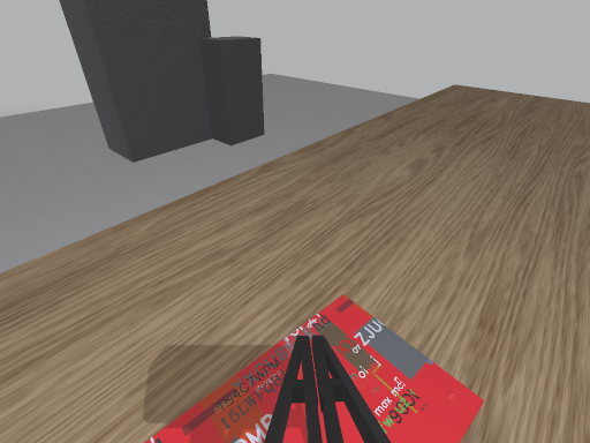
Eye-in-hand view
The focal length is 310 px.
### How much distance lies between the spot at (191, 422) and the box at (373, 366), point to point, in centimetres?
13.8 centimetres

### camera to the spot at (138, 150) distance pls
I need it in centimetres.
236.8 centimetres

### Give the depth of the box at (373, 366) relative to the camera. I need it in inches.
9.6 inches

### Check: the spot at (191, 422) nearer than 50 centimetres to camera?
yep

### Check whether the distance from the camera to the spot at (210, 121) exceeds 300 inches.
nope

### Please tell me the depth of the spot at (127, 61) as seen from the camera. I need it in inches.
82.0 inches

